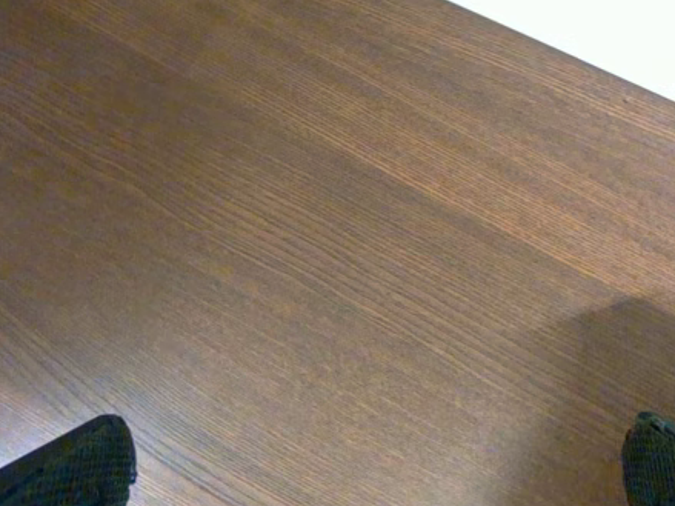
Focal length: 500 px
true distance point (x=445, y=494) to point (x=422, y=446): 3.6 cm.
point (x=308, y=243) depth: 38.5 cm.
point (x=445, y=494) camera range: 34.3 cm.
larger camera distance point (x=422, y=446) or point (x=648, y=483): Point (x=422, y=446).
